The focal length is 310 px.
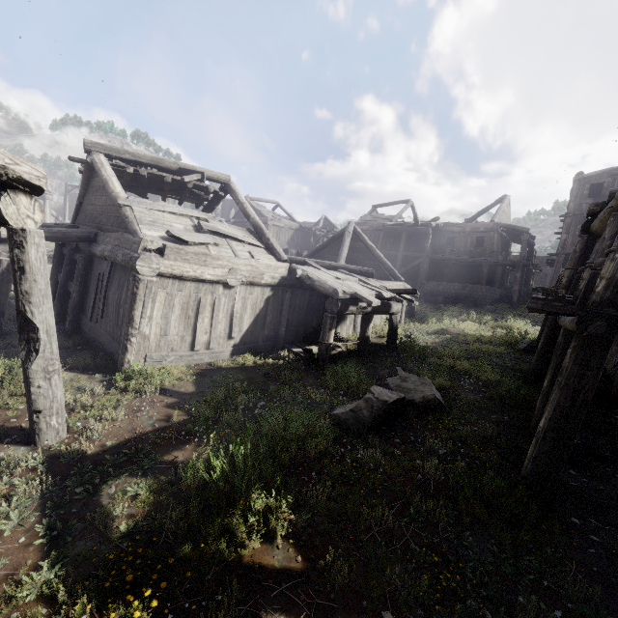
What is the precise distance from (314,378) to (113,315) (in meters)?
5.83

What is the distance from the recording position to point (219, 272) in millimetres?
9109

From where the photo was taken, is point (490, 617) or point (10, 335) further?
point (10, 335)

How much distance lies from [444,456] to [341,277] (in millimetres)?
6921

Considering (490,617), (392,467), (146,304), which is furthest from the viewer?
(146,304)

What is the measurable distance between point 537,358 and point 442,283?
16.2 m

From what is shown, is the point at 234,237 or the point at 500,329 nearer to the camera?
the point at 234,237

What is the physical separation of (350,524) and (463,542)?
1.46 m

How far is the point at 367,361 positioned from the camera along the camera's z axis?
433 inches

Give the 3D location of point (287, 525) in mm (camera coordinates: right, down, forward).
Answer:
(-280, 2795, 3984)

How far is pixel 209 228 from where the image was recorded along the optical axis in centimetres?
969

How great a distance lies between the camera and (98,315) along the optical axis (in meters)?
9.39

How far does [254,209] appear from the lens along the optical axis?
3803 centimetres

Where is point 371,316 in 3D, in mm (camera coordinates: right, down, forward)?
(2343, 272, 11625)

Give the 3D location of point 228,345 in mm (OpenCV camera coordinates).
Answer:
(-2573, 1155, 9859)

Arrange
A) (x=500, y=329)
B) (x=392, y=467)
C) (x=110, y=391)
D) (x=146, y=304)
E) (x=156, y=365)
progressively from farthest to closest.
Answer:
1. (x=500, y=329)
2. (x=156, y=365)
3. (x=146, y=304)
4. (x=110, y=391)
5. (x=392, y=467)

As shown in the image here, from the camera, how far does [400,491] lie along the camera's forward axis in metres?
4.84

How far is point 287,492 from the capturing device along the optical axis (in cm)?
425

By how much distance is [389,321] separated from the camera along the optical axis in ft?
44.1

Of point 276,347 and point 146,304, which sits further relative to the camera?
point 276,347

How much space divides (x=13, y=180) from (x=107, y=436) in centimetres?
418

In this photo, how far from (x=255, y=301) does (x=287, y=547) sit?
7.56 metres

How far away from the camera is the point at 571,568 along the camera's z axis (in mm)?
3807
